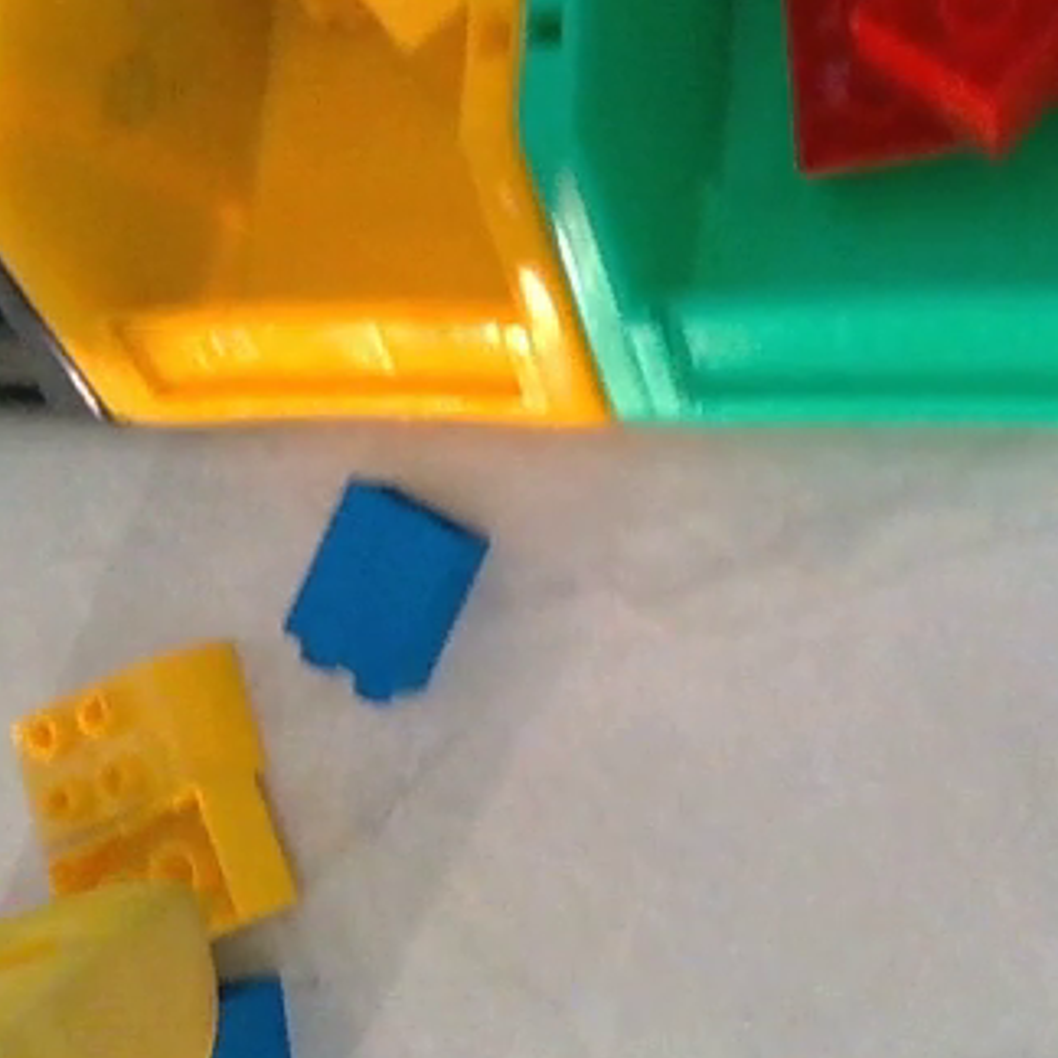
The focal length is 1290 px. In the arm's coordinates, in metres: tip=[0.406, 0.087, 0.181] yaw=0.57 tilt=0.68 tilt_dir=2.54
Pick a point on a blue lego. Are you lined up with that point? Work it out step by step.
Blue lego: pixel (386, 589)
Spot straight below the gripper: (963, 771)
Offset right in the picture ≈ -0.120 m
Offset up in the picture ≈ 0.038 m
Picture right, in the arm's axes = (cos(yaw), sin(yaw)) = (cos(0.57), sin(0.57)) = (0.842, 0.540)
Picture up, in the arm's axes = (-sin(yaw), cos(yaw)) = (-0.540, 0.842)
Move = offset right × picture right + offset up × picture up = -0.120 × (0.842, 0.540) + 0.038 × (-0.540, 0.842) = (-0.122, -0.033) m
Target = tip + move = (0.406, 0.087) + (-0.122, -0.033) = (0.284, 0.054) m
Length of the move = √((-0.122)² + (-0.033)²) = 0.126 m
Lined up (within 0.02 m)? 0.126 ≥ 0.02, so no
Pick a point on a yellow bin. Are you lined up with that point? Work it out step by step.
Yellow bin: pixel (262, 213)
Spot straight below the gripper: (963, 771)
Offset right in the picture ≈ -0.162 m
Offset up in the picture ≈ 0.130 m
Picture right, in the arm's axes = (cos(yaw), sin(yaw)) = (cos(0.57), sin(0.57)) = (0.842, 0.540)
Picture up, in the arm's axes = (-sin(yaw), cos(yaw)) = (-0.540, 0.842)
Move = offset right × picture right + offset up × picture up = -0.162 × (0.842, 0.540) + 0.130 × (-0.540, 0.842) = (-0.207, 0.022) m
Target = tip + move = (0.406, 0.087) + (-0.207, 0.022) = (0.199, 0.109) m
Length of the move = √((-0.207)² + 0.022²) = 0.208 m
Lined up (within 0.02 m)? 0.208 ≥ 0.02, so no
